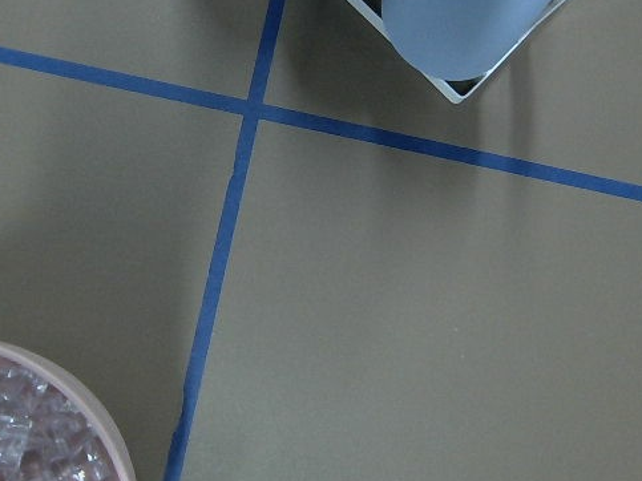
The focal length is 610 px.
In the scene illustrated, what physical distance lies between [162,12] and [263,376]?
0.240 metres

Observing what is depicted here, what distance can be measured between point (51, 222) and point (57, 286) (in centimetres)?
4.0

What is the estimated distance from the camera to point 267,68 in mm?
391

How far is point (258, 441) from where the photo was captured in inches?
15.28

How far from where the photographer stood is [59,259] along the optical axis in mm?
380

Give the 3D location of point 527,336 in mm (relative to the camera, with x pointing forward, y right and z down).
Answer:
(401, 133, 62)

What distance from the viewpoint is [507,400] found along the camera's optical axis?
40.0 centimetres

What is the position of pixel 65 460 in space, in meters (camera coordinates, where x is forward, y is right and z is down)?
(0.350, -0.142, 0.122)

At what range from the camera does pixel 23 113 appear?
1.246 feet

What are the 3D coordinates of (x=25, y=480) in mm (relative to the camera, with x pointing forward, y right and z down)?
(348, -164, 133)

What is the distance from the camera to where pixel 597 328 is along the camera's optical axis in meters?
0.405

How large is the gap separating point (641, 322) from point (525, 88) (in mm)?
172

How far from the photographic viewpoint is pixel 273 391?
389mm

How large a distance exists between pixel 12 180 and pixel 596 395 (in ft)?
1.295

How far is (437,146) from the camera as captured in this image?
0.399 meters

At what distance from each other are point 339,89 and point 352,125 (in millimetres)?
25

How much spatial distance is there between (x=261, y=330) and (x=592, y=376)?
21.6 cm

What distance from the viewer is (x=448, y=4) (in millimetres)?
283
